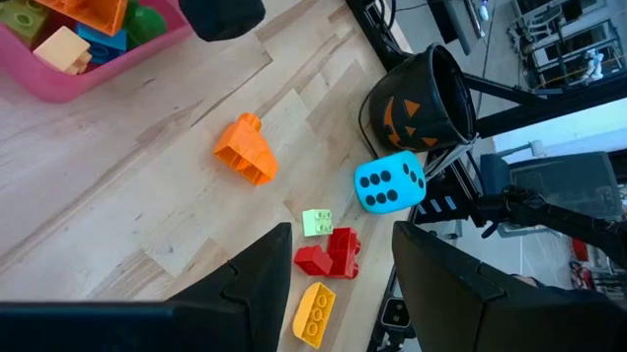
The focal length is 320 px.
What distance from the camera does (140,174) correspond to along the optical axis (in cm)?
27.8

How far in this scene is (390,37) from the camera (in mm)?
670

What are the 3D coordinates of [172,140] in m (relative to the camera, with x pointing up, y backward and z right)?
(0.034, -0.306, -0.135)

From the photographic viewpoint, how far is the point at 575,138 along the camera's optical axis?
361.7cm

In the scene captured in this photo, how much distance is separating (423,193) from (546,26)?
5670mm

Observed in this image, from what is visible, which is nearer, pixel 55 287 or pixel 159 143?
pixel 55 287

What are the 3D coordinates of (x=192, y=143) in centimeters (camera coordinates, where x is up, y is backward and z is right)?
(3.2, -32.0, -12.1)

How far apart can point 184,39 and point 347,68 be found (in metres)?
0.299

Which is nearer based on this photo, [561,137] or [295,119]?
[295,119]

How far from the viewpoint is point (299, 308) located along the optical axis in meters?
0.357

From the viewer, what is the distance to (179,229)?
0.291m

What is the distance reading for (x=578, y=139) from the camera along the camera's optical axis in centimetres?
359.3

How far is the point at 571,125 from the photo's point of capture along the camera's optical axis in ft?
12.146

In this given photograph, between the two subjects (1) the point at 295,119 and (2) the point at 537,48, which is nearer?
(1) the point at 295,119

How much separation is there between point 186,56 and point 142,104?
77 mm

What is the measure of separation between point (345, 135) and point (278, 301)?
44.1cm

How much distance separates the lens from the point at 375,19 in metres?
0.643

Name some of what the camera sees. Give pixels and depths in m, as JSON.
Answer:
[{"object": "table", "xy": [126, 205], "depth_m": 0.265}, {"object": "black bucket", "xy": [418, 97], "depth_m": 0.484}]
